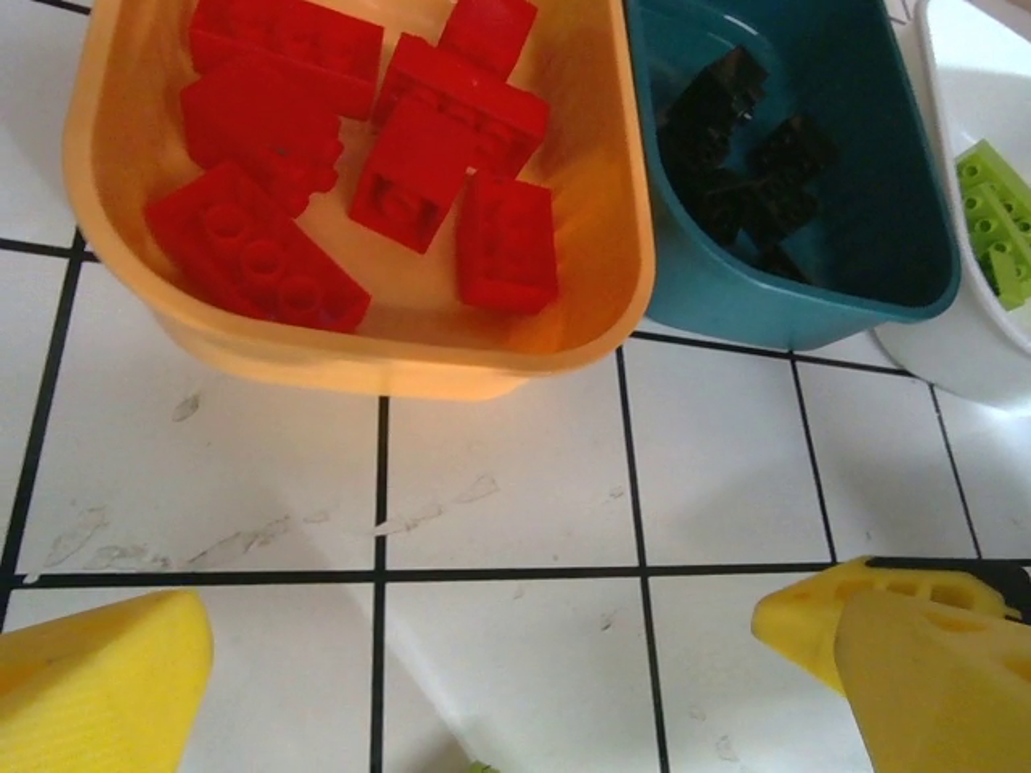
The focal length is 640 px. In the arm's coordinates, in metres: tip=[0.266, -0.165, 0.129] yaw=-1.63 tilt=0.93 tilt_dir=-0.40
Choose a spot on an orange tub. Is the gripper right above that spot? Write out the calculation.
Orange tub: at (371, 364)
Spot straight below the gripper: (359, 637)
Offset right in the image: about -0.014 m
Offset up in the image: about 0.066 m
Image right, in the arm's axes = (cos(yaw), sin(yaw)) = (cos(-1.63), sin(-1.63)) = (-0.059, -0.998)
Image up, in the arm's axes = (-sin(yaw), cos(yaw)) = (0.998, -0.059)
Move = offset right * image right + offset up * image up = -0.014 * (-0.059, -0.998) + 0.066 * (0.998, -0.059) = (0.067, 0.010) m
Target = tip + move = (0.266, -0.165) + (0.067, 0.010) = (0.333, -0.155) m
Distance to move = sqrt(0.067^2 + 0.010^2) = 0.068 m
Lined up (within 0.02 m)? 0.068 >= 0.02, so no
